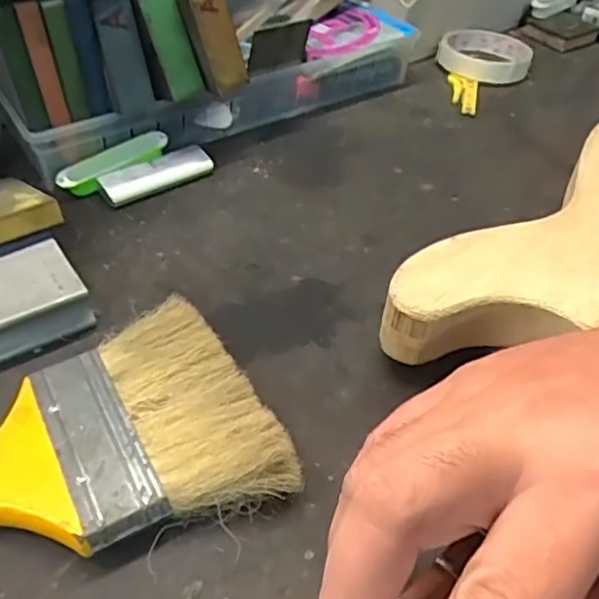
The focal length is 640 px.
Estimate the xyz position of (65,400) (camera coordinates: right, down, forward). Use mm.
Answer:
(-108, 47, 296)

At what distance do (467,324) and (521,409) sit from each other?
13.7 cm

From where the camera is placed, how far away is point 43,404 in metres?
0.294

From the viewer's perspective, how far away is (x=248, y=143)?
49.5 cm

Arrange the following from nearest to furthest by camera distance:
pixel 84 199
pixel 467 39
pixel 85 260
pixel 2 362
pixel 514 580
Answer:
1. pixel 514 580
2. pixel 2 362
3. pixel 85 260
4. pixel 84 199
5. pixel 467 39

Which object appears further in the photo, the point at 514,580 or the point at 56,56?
the point at 56,56

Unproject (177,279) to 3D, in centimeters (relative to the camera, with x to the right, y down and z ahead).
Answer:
(-7.3, -1.2, 38.3)

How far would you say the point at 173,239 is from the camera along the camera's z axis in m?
0.410

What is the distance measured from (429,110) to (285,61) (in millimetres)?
144

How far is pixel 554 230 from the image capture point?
361 mm

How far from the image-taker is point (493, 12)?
0.644 m

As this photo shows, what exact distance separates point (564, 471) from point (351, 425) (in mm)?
156

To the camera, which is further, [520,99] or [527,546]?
[520,99]

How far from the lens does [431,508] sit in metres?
0.162

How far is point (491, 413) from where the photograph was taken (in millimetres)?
185

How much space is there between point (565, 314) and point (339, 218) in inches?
6.76

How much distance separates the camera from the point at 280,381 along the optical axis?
1.093 ft

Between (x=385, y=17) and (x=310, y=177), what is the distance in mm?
199

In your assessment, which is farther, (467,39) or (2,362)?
(467,39)

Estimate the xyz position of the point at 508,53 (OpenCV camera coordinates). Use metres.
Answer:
(0.208, -0.245, 0.635)

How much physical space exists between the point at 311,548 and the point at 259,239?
206 millimetres

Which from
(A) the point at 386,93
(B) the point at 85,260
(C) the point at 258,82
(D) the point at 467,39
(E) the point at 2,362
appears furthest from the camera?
(D) the point at 467,39

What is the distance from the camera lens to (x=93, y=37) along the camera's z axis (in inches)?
15.55
